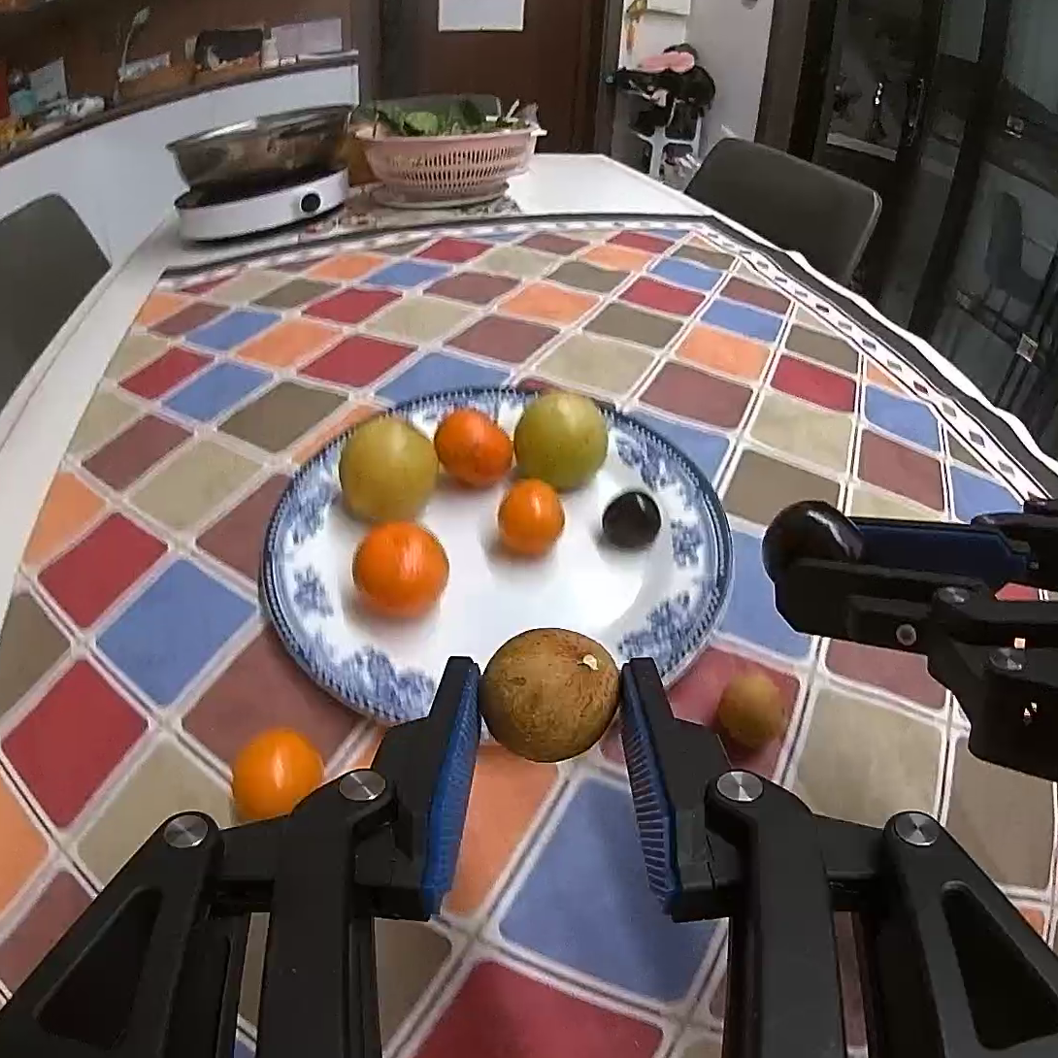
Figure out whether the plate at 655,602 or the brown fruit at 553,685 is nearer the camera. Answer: brown fruit
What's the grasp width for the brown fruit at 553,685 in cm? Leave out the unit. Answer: 2.6
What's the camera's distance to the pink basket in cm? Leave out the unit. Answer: 62.9
